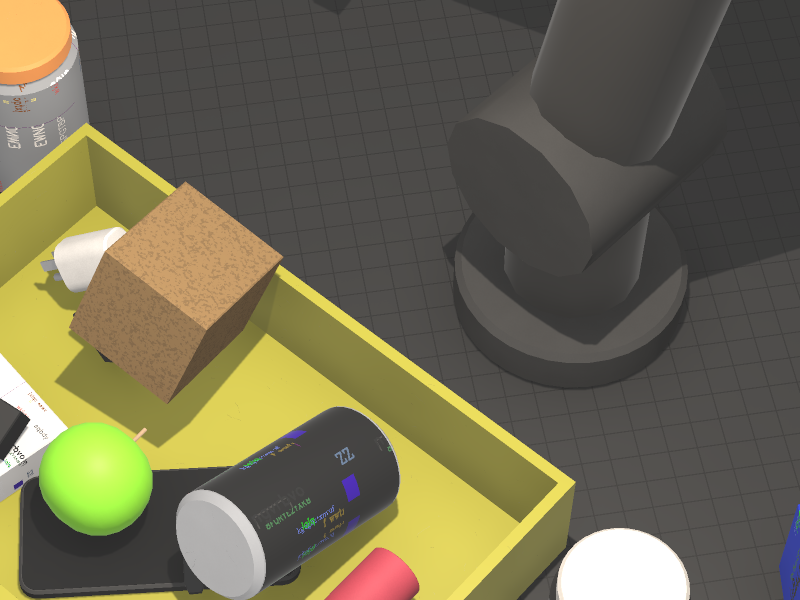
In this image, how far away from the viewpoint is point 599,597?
48.92 inches

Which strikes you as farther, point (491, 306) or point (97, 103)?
point (97, 103)

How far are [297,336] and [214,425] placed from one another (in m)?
0.07

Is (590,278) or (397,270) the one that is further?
(397,270)

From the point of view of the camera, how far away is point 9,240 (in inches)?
58.28

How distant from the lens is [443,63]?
1.61m

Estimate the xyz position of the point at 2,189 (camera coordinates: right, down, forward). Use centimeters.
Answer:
(-25.0, -6.9, 153.7)

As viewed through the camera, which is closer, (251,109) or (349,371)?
(349,371)

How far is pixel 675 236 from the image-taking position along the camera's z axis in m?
1.50

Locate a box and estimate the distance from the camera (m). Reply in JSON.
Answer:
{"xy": [175, 291], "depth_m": 1.350}

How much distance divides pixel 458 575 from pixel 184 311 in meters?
0.22

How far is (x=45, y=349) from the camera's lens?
148.0 cm

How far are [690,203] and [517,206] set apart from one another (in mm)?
222

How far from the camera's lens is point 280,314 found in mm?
1457

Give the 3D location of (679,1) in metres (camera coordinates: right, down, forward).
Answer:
(0.136, -0.145, 1.192)

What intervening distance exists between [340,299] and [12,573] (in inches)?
10.50

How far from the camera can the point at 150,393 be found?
146.3 centimetres

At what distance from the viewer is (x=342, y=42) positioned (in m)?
1.62
